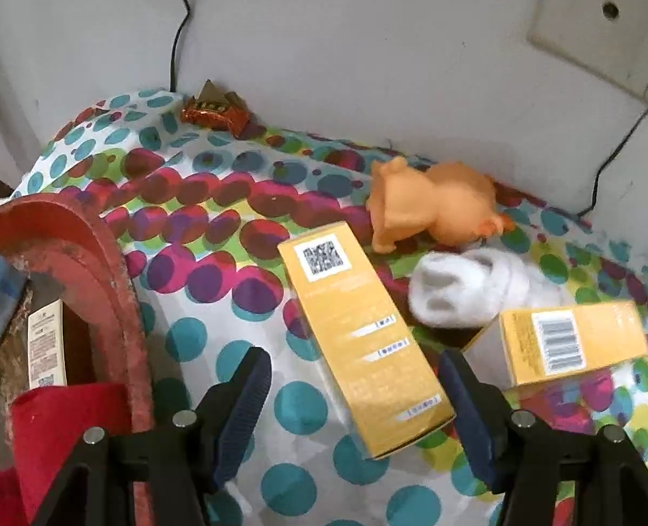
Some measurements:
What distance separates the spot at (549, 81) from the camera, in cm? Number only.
14.7

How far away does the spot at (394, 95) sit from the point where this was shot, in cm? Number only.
20.9

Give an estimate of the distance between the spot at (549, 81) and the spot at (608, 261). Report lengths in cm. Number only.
14.3

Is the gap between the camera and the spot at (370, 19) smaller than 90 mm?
no

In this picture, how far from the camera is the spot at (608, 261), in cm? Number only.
18.4

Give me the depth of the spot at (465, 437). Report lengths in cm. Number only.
7.9

